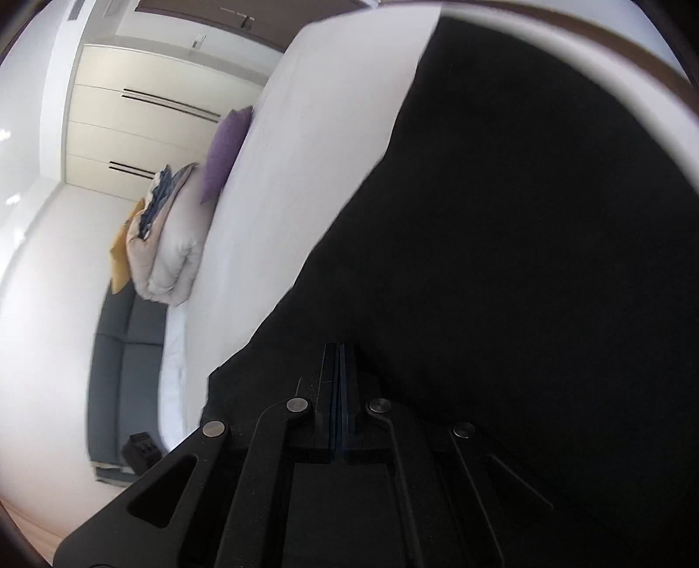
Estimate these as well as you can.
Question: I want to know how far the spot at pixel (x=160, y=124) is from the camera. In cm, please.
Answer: roughly 157.8 cm

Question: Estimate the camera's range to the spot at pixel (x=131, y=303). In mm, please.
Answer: roughly 1507 mm

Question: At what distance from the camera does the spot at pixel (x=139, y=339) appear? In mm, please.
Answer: roughly 1416 mm

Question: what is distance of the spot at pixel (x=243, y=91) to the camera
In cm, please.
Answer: roughly 160.2 cm

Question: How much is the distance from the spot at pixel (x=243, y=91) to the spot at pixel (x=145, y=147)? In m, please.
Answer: roughly 1.023 m

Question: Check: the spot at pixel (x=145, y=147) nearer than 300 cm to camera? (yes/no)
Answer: yes

